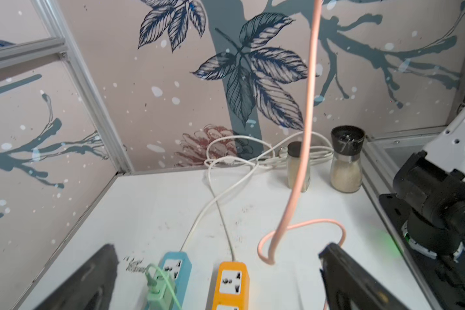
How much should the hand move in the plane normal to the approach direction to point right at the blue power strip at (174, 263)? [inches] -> The sideways and vertical offset from the gripper's axis to the blue power strip at (174, 263) is 3.1 inches to the left and 11.9 inches down.
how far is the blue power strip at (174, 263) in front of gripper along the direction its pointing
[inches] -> Looks like 7.6 inches.
